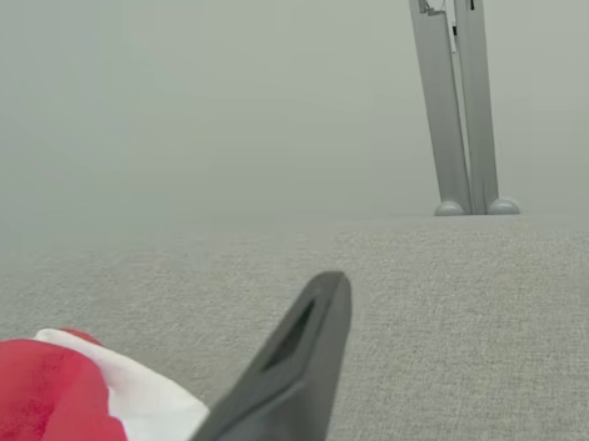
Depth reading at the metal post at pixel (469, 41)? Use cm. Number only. 65.2
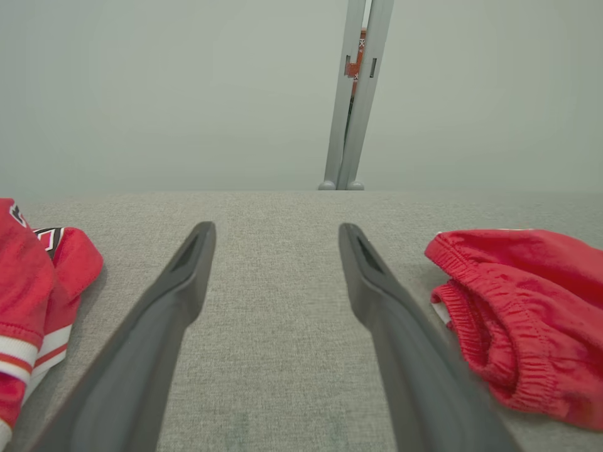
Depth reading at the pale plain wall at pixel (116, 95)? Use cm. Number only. 53.4
